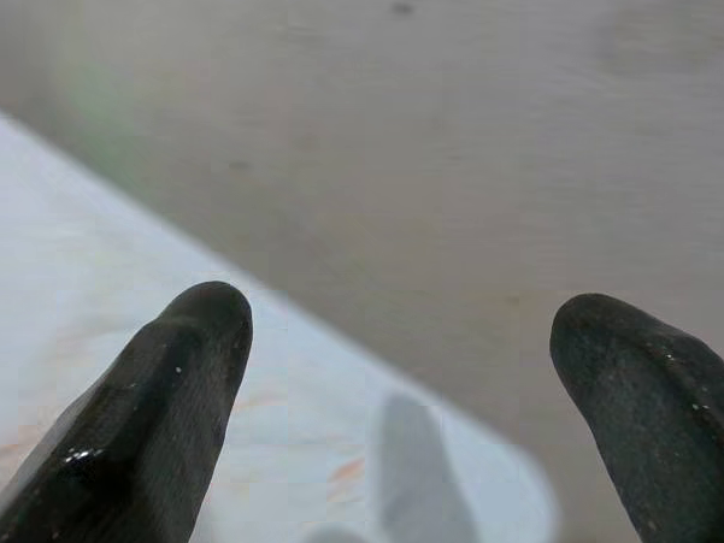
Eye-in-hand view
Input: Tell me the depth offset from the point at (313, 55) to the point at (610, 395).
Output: -28.6 centimeters
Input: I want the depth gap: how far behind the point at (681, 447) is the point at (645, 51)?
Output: 17.6 centimeters
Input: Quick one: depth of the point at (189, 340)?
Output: 7.4 centimeters
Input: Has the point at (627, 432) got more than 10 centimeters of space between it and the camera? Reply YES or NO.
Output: NO
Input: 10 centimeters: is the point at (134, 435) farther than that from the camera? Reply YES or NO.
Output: NO
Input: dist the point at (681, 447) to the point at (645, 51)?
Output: 24.2 centimeters
